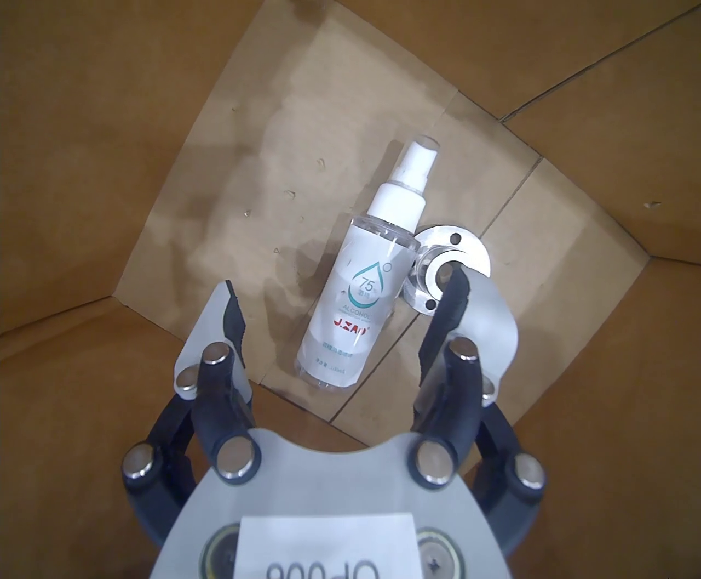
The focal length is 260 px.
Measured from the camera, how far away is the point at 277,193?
6.09 inches

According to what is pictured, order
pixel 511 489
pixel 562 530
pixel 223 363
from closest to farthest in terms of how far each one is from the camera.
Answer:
1. pixel 511 489
2. pixel 223 363
3. pixel 562 530

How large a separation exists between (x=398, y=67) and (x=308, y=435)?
22.4cm

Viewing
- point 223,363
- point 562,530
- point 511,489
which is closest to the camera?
point 511,489

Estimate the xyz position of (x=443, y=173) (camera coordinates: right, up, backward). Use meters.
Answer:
(0.060, 0.062, -0.150)

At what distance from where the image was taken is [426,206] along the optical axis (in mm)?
154

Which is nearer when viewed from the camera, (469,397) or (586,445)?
(469,397)

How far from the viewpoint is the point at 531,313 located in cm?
16.8

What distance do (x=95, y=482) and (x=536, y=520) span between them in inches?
8.55

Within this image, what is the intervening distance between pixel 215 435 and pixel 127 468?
0.99 inches

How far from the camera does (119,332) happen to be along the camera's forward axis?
14.9 cm

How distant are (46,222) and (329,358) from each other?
13.7 cm

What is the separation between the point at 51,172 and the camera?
92 millimetres

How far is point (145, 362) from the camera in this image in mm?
145

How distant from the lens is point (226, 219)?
6.23 inches

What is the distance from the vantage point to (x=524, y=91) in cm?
11.3

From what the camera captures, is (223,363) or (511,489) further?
(223,363)

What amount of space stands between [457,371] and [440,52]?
14.8 cm

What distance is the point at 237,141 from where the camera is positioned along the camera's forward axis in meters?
0.148

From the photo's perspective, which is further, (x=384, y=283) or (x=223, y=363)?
(x=384, y=283)

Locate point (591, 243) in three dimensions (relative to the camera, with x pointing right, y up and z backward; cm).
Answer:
(16.1, 2.4, -15.6)

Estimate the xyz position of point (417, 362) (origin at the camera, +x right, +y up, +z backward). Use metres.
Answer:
(0.052, -0.055, -0.177)
